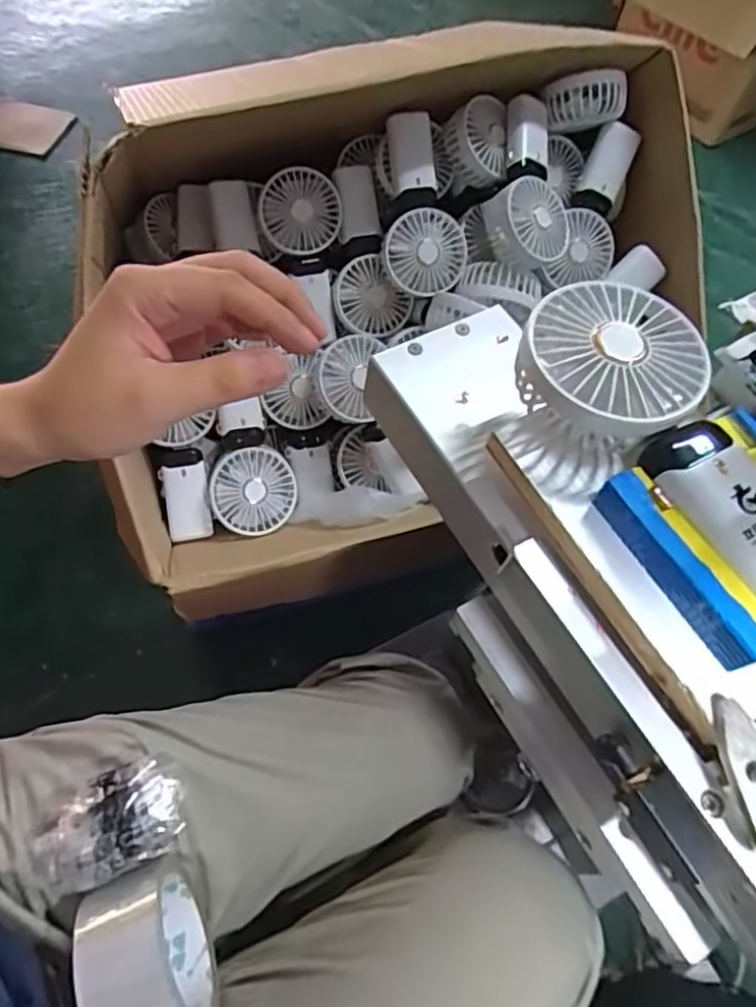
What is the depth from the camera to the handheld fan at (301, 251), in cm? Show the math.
Edge pixels: (327, 177), (327, 340)
Real size parallel to the image plane ≈ 17.8 cm
Apparent size = 340 − 177 = 163 px
Focal length ≈ 660 px
Depth = focal length × real size / apparent size = 660 × 17.8 / 163 = 72.1 cm
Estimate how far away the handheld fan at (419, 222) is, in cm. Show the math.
Edge pixels: (425, 113), (424, 298)
Real size parallel to the image plane ≈ 19.5 cm
Apparent size = √((425 − 424)² + (298 − 113)²) = 185 px
Depth = focal length × real size / apparent size = 660 × 19.5 / 185 = 69.6 cm
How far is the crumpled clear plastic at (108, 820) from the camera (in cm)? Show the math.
Edge pixels: (32, 860), (182, 788)
Real size parallel to the image plane ≈ 10.3 cm
Apparent size = √((182 − 32)² + (860 − 788)²) = 166 px
Depth = focal length × real size / apparent size = 660 × 10.3 / 166 = 41.0 cm
